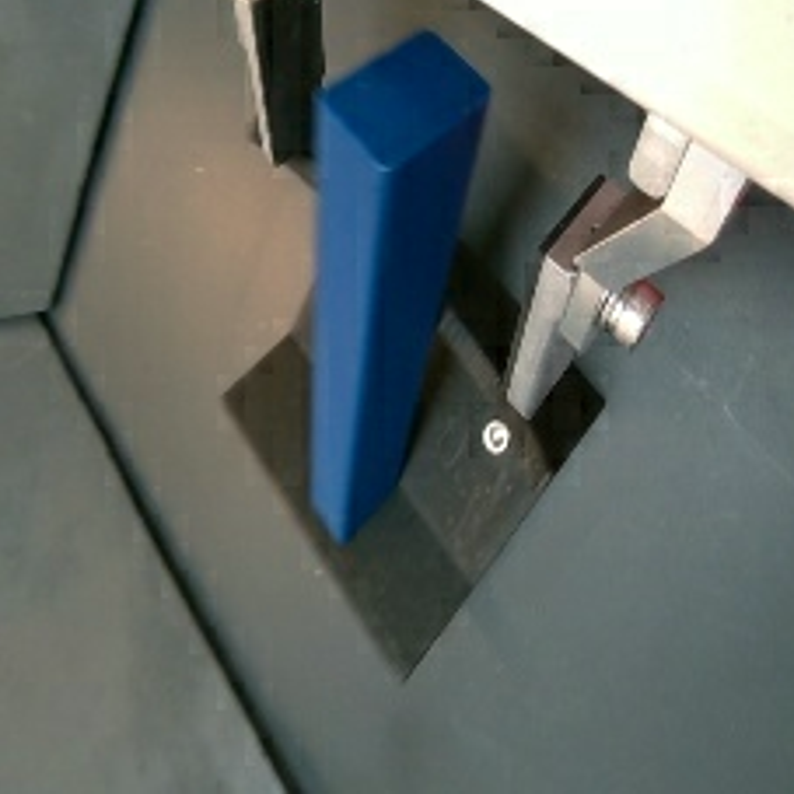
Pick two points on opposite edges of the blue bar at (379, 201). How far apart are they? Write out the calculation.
Actual size ≈ 14.4 cm
Opposite edges: (313, 502), (417, 35)
Size in pixels = sqrt((417 - 313)^2 + (502 - 35)^2) = 478 px
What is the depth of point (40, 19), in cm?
30.2
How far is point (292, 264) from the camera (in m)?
0.266
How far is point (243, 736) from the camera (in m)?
0.295
